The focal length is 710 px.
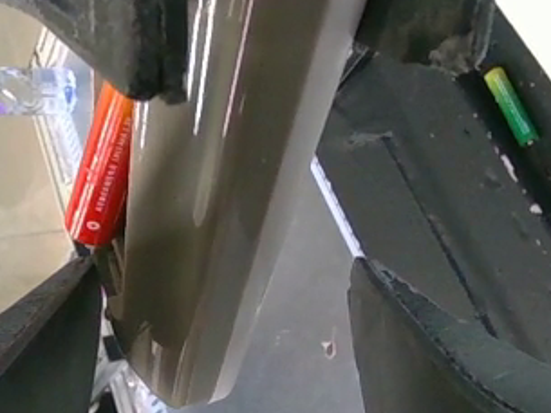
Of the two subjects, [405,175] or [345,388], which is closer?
[405,175]

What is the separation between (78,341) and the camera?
0.12m

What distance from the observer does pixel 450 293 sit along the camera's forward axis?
1.302 ft

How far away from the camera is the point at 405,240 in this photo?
419 millimetres

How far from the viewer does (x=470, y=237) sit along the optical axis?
38.4 centimetres

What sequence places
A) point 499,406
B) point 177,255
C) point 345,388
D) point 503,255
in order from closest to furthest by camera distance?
point 499,406
point 177,255
point 503,255
point 345,388

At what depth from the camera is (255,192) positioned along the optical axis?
87 mm

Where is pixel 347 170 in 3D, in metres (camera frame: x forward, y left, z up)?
(0.455, -0.046, 0.023)

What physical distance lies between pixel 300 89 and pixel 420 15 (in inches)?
0.60

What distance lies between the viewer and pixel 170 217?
97mm

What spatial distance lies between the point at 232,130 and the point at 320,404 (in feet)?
1.48

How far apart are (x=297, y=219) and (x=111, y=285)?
1.251ft

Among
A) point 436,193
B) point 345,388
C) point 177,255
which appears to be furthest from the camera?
point 345,388

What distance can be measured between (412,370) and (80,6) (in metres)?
0.07

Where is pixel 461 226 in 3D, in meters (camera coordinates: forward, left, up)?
(0.388, -0.100, -0.010)

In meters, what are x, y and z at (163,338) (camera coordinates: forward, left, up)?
(0.115, 0.018, -0.021)

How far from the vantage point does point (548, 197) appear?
13.92 inches

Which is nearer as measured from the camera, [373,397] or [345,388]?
[373,397]

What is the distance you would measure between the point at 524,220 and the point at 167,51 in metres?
0.33

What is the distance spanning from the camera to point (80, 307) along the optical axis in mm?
123

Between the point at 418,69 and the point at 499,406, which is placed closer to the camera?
the point at 499,406

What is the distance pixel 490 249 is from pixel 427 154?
6.4 centimetres

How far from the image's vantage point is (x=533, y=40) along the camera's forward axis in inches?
13.66
